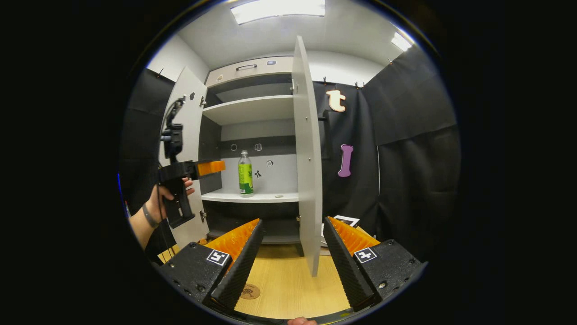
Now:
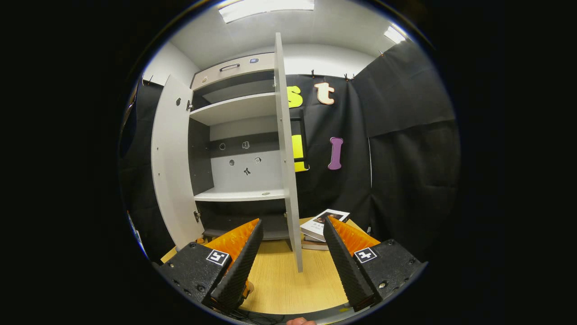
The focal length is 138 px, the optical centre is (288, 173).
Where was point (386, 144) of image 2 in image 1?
[395, 151]
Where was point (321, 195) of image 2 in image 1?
[331, 201]
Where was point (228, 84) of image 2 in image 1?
[244, 84]
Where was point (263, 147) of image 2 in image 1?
[275, 151]
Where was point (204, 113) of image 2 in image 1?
[218, 110]
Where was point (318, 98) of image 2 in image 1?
[329, 105]
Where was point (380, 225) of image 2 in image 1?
[386, 233]
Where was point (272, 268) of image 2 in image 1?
[280, 273]
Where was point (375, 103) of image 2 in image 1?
[385, 111]
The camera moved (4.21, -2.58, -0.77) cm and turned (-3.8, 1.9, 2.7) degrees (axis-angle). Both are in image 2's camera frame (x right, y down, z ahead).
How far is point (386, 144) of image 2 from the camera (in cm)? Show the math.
In image 1: (395, 151)
Lens distortion: too large to triangulate
Depth: about 81.1 cm
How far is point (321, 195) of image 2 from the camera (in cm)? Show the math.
In image 1: (331, 201)
Lens distortion: too large to triangulate
Depth: about 106.5 cm
